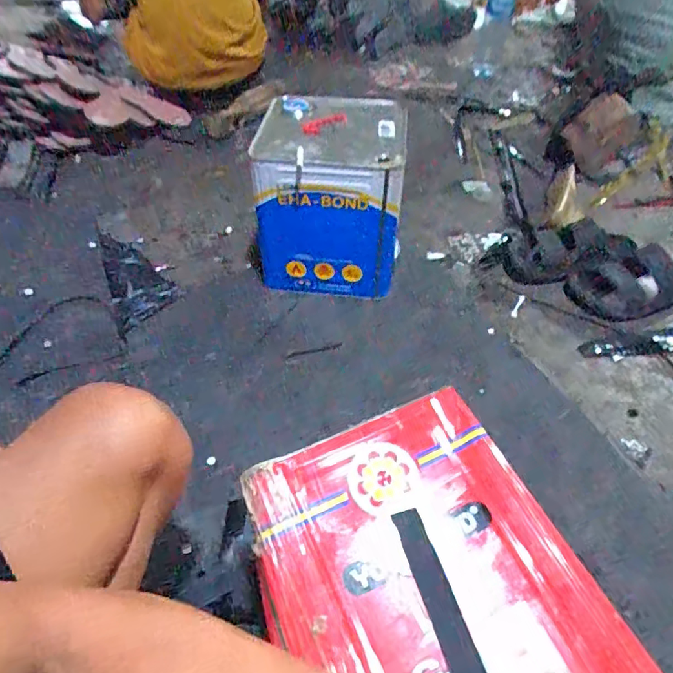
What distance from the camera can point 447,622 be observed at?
0.405 meters

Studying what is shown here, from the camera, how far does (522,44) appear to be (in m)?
1.776

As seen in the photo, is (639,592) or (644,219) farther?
(644,219)

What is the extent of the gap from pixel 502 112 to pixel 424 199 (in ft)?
1.497

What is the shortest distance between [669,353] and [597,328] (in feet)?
0.401

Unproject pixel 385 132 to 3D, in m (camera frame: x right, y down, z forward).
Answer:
(0.078, -0.324, 0.797)

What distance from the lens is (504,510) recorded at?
449mm

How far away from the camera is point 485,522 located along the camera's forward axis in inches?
17.59

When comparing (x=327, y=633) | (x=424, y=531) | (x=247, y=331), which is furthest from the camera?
(x=247, y=331)

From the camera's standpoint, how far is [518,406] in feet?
2.503

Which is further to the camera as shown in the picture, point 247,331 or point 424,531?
point 247,331

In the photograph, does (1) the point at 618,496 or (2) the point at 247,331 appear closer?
(1) the point at 618,496

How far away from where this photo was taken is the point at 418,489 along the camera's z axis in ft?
1.523

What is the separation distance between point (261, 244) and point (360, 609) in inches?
23.59

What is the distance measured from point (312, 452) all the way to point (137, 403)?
0.167 m

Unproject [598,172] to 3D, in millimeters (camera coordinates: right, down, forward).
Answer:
(621, -390, 1186)

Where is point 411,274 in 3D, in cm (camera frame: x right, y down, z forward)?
(14.0, -11.6, 94.3)

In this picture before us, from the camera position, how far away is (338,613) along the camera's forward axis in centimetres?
41.4

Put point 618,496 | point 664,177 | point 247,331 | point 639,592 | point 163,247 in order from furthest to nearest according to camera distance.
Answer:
point 664,177
point 163,247
point 247,331
point 618,496
point 639,592

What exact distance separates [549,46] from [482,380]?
1.554m

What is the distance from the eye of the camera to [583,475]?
2.290ft

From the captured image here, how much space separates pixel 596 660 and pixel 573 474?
1.163 ft

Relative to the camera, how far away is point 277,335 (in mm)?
943
